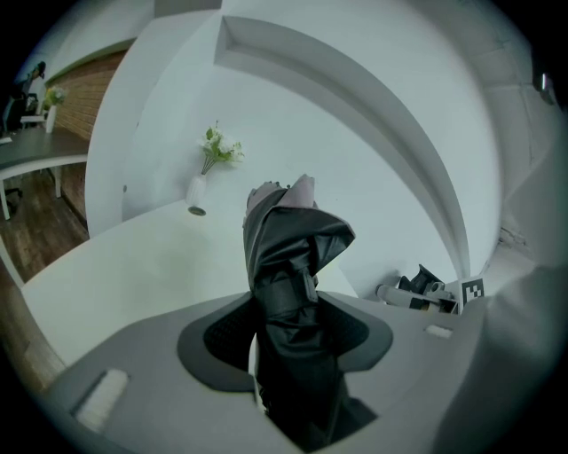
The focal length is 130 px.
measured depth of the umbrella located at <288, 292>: 9 cm.
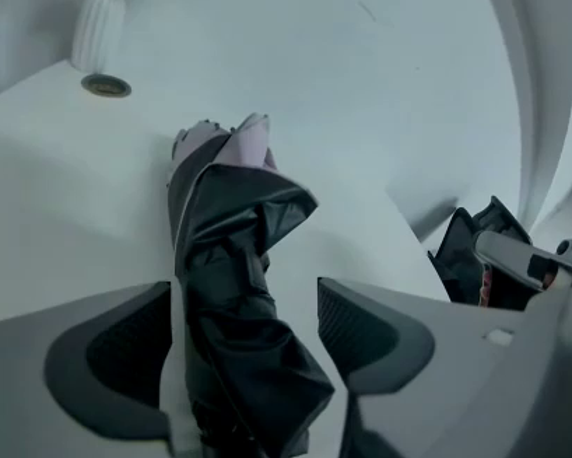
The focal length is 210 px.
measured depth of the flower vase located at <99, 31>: 12 cm.
